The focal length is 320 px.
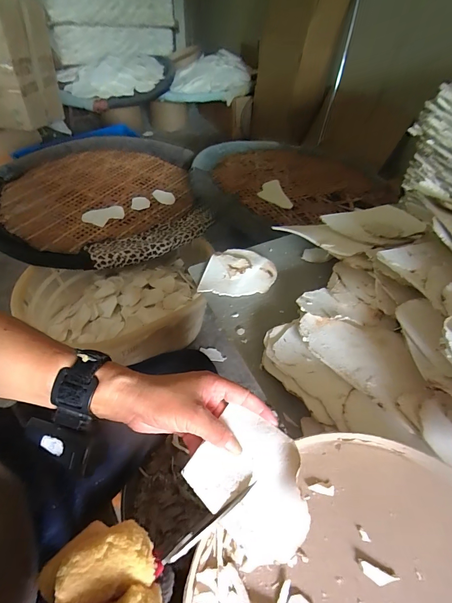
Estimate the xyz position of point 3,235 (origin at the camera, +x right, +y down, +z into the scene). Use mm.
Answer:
(-710, -210, 1017)

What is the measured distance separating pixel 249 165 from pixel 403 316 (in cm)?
118.9

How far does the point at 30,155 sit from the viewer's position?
1.451 m

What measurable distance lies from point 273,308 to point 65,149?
150.7 centimetres

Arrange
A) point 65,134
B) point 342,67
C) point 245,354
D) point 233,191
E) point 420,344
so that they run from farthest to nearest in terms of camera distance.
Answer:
point 65,134, point 342,67, point 233,191, point 245,354, point 420,344

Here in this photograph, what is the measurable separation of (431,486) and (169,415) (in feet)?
0.867

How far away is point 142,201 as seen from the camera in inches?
47.89

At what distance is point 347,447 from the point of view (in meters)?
0.347

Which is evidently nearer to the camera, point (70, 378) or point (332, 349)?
point (70, 378)

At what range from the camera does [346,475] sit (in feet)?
1.100

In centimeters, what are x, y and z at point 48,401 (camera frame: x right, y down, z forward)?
(-15.9, 9.0, 28.6)

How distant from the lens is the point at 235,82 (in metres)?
2.301

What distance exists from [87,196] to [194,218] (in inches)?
18.13

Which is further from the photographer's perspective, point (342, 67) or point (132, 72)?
point (132, 72)

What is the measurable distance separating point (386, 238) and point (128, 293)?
2.342 ft

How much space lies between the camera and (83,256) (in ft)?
3.191

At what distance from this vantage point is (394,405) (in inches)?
15.02

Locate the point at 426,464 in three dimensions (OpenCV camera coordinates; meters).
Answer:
(0.199, 0.162, 0.317)

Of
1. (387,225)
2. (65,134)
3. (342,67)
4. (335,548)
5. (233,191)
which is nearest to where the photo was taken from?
(335,548)

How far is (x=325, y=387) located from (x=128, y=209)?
3.363ft

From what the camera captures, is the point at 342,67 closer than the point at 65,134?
Yes

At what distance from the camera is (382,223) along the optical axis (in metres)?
0.614

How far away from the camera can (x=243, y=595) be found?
0.296 meters
